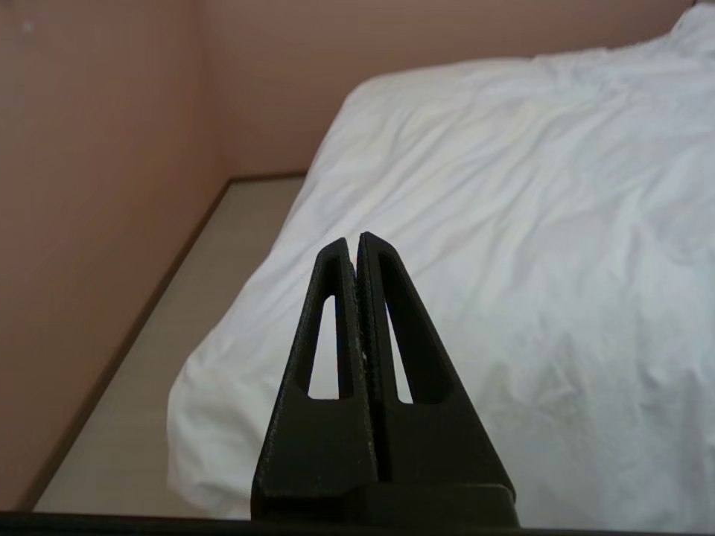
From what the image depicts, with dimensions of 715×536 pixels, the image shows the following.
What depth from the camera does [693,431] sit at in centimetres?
48.9

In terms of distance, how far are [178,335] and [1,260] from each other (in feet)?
2.136

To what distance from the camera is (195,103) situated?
2.373 metres

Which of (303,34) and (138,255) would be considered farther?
(303,34)

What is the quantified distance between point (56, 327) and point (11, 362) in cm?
18.1

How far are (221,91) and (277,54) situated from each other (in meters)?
0.382

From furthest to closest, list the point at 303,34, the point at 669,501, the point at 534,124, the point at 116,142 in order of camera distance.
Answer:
the point at 303,34 > the point at 116,142 > the point at 534,124 > the point at 669,501

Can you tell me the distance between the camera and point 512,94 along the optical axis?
135.7cm

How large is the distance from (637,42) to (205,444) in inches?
115.64

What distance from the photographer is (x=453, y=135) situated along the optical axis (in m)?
1.043

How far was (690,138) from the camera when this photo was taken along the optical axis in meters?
0.903

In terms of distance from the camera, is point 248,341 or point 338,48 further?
point 338,48

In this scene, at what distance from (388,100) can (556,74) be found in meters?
0.576

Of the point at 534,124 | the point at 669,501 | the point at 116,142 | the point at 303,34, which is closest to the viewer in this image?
the point at 669,501

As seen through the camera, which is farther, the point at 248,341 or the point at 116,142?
the point at 116,142

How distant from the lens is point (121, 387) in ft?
4.624

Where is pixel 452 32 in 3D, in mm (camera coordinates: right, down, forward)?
(486, -1215, 2556)

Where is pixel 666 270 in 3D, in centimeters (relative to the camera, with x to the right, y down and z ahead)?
(33.8, 0.3, 56.2)

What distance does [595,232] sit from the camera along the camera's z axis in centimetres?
63.5

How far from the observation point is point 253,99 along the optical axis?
273.4 centimetres

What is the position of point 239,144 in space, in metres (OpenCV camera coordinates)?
(-0.708, -0.742, 2.873)

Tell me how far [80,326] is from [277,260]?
964mm

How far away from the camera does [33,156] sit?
1181 millimetres
